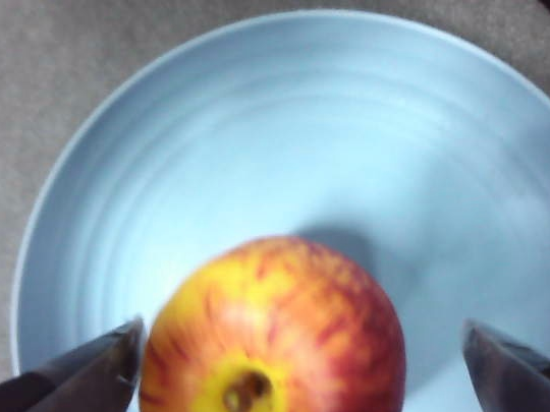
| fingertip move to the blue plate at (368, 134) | Right: 2.1 centimeters, then up: 5.0 centimeters, then forward: 4.5 centimeters. |
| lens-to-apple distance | 9.8 centimeters. |
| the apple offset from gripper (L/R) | Left: 0.7 centimeters. |
